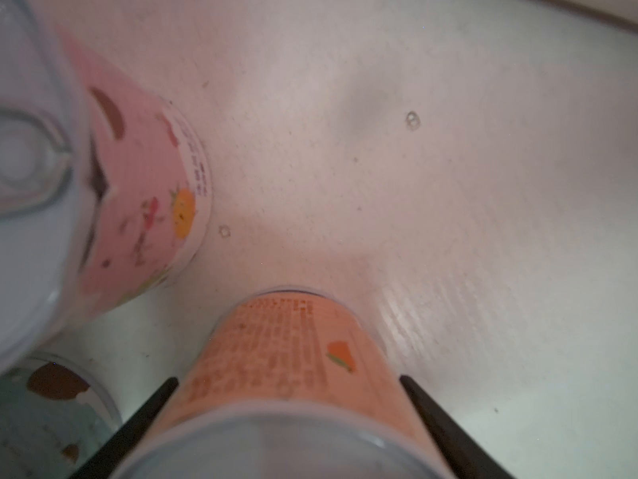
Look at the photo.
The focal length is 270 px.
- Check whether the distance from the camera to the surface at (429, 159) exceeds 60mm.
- yes
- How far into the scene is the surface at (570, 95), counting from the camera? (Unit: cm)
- The surface at (570, 95) sits about 10.2cm away.
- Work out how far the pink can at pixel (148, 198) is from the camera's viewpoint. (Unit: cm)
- It's about 5.3cm away.
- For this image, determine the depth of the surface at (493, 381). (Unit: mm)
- It's roughly 113mm from the lens.
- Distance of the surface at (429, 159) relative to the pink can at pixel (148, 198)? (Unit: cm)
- My estimate is 9.0cm.
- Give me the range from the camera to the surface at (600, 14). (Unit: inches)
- It's 3.9in away.
